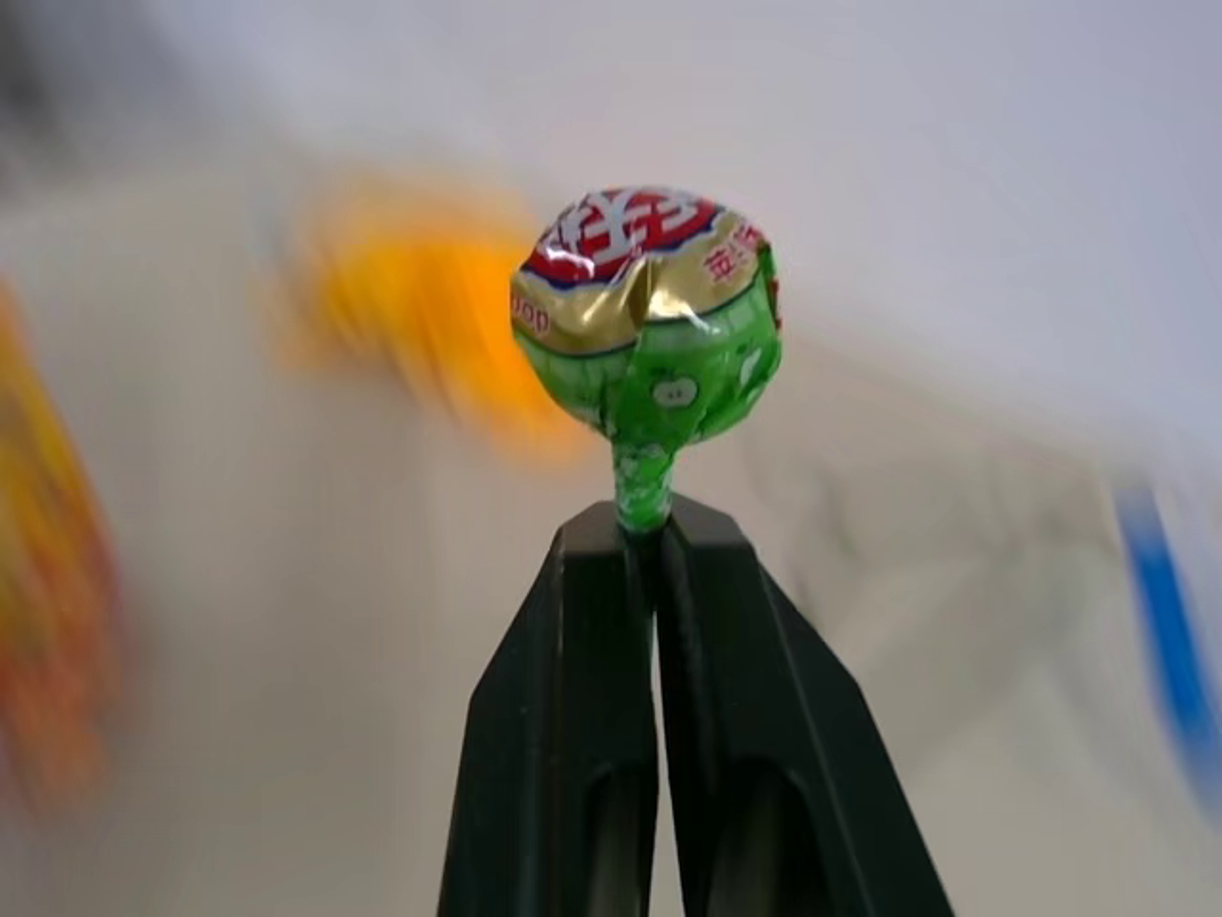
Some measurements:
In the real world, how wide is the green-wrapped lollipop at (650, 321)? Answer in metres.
Around 0.028 metres, I'd say.
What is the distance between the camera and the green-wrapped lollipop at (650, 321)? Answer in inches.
It's roughly 2.9 inches from the lens.
